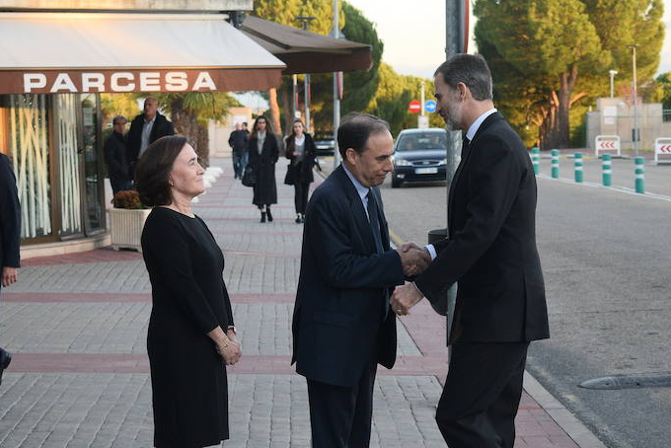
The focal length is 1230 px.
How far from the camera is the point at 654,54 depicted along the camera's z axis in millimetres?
73949

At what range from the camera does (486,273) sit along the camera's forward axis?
4.39 metres

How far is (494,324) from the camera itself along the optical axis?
172 inches

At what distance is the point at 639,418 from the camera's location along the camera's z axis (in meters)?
7.10

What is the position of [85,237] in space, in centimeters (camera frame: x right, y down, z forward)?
(-331, 18, 1627)

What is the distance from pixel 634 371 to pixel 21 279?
7239 millimetres

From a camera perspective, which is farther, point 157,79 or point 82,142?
point 82,142

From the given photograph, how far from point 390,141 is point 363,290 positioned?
571 mm

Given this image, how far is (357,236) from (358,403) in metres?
0.67

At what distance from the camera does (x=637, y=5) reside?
241 feet

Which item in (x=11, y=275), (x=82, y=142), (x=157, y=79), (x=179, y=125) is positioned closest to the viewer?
(x=11, y=275)

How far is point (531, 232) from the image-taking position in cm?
446

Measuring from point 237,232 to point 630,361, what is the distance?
10.9 m

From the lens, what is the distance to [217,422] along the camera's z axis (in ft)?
15.3

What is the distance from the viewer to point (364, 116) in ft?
15.5

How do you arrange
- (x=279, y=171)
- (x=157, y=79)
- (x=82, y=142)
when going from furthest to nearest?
1. (x=279, y=171)
2. (x=82, y=142)
3. (x=157, y=79)

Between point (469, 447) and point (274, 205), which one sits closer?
point (469, 447)

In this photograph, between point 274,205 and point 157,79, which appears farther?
point 274,205

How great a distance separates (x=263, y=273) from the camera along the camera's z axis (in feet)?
44.6

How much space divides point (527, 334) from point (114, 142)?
43.4 feet

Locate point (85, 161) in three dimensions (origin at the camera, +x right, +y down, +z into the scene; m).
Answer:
(-3.33, -0.83, 16.35)

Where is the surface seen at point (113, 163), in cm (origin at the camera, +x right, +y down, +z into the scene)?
(-302, -83, 1676)

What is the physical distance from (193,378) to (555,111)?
233 feet
